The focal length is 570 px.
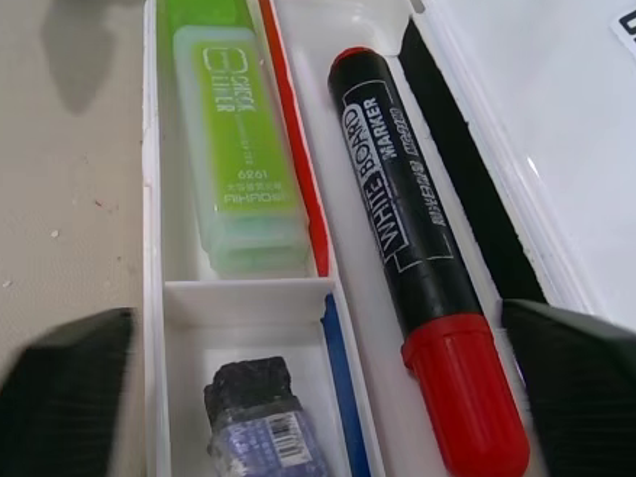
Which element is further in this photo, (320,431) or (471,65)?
(471,65)

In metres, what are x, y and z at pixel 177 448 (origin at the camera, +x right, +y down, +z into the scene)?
(-0.029, 0.043, 0.114)

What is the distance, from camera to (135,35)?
0.201m

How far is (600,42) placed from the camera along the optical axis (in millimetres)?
151

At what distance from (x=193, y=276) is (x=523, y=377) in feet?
0.263

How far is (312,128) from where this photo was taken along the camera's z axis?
182mm

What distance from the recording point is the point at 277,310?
0.135 meters

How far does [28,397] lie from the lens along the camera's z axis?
0.062 m

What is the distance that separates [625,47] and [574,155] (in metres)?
0.027

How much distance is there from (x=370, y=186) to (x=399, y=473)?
0.071 m

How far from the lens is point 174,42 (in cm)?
16.7

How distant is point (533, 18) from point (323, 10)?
2.98 inches

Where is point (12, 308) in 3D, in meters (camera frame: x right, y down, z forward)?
(-0.073, 0.016, 0.130)

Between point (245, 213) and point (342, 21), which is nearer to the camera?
point (245, 213)

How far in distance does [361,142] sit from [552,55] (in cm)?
5.5

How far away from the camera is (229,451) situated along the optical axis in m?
0.102

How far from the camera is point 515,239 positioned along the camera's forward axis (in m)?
0.153

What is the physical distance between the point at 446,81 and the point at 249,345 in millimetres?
102

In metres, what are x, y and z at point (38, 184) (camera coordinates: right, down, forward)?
(-0.077, -0.015, 0.154)

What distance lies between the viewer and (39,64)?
0.182 metres
